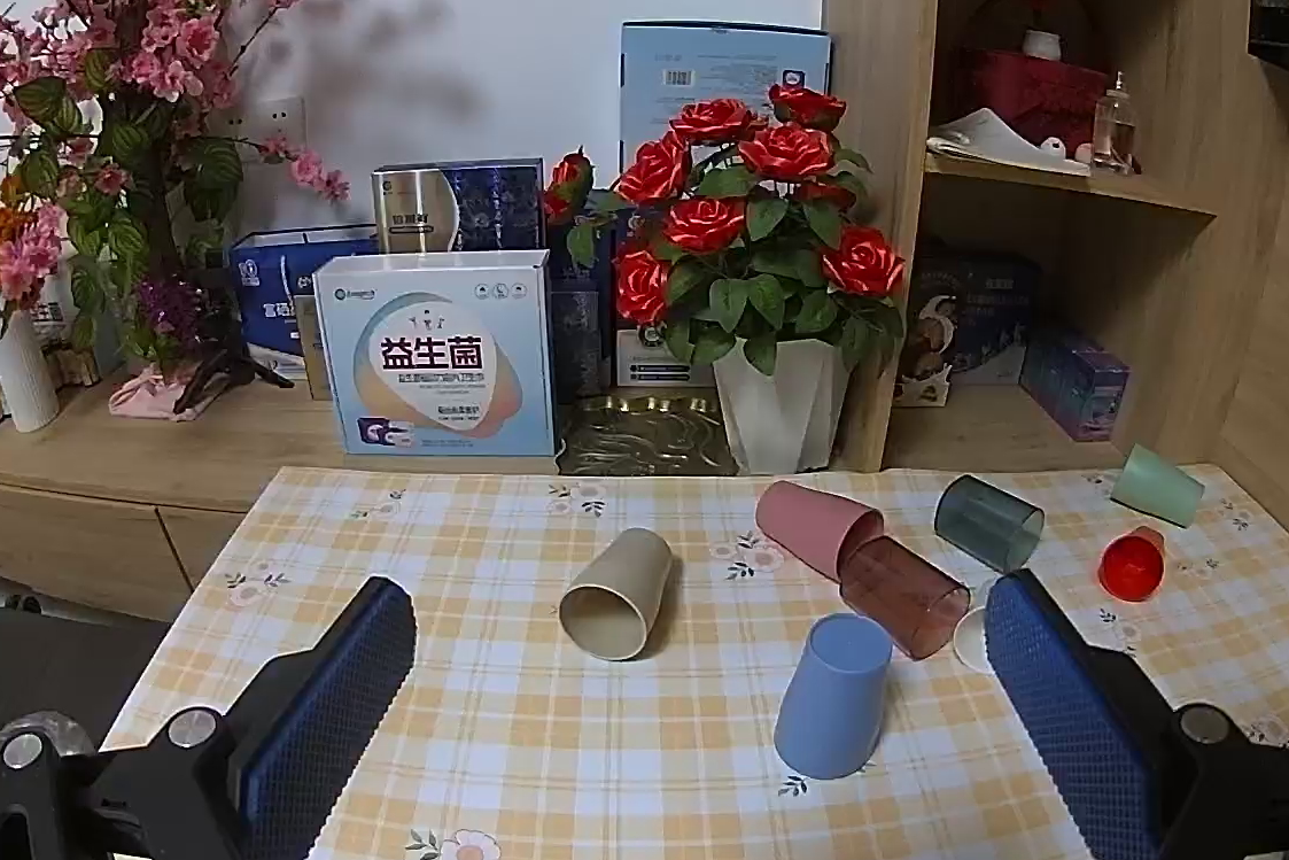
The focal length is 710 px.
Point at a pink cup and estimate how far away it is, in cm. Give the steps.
Position in the image: (814, 524)
Opposite edges: (794, 556), (835, 495)
Size in pixels = √((835 − 794)² + (556 − 495)²) = 73 px
True size ≈ 6.6 cm
Depth = focal length × true size ÷ size in pixels = 710 × 6.6 ÷ 73 = 64.2 cm
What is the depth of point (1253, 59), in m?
0.577
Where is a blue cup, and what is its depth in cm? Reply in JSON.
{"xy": [833, 696], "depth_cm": 38.7}
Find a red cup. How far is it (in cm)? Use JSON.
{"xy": [1131, 564], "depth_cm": 57.6}
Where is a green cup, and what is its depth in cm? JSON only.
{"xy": [1157, 485], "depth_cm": 66.9}
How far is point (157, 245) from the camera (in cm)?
81.9
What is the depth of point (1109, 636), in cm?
51.9
